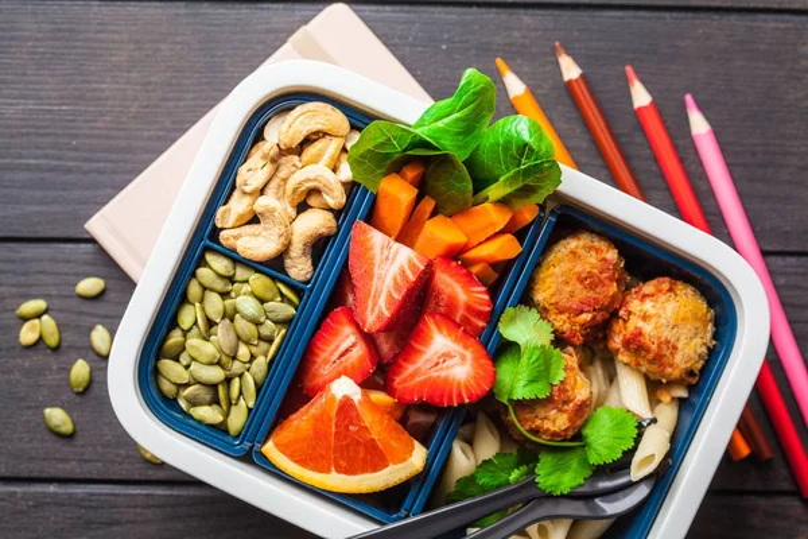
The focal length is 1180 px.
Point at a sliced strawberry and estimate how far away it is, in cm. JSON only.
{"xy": [383, 278], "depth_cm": 38.1}
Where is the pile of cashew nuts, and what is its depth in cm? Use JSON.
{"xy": [287, 185], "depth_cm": 38.8}
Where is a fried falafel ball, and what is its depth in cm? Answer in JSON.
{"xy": [579, 286], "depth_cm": 39.3}
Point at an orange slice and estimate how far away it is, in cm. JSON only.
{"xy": [345, 444], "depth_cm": 38.4}
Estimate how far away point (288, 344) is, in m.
0.394
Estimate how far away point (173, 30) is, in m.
0.470
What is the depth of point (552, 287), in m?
0.395
